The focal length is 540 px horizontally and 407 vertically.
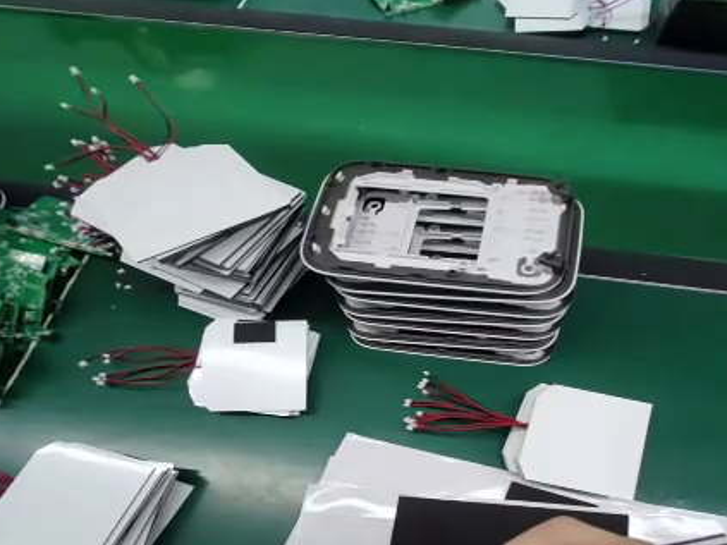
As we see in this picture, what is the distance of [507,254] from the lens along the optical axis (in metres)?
0.329

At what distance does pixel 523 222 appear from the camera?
0.345 meters

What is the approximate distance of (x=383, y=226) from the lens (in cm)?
38.1

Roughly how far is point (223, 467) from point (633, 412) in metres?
0.292

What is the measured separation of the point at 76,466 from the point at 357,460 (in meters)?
0.177

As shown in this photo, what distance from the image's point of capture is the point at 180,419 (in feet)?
1.281

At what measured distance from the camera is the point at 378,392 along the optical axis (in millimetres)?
384

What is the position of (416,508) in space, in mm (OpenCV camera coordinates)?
(33, 199, 308)

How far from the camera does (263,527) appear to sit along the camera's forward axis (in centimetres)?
32.6

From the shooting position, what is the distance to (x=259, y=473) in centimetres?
35.3

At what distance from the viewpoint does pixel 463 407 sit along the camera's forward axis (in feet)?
1.183

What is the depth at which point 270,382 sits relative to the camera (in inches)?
14.92

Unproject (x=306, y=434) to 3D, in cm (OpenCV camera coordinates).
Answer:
(-4.2, 15.2, 36.6)

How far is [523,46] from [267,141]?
0.992ft

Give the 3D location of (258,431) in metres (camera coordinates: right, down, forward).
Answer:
(-0.077, 0.151, 0.373)

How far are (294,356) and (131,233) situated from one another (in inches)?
5.53
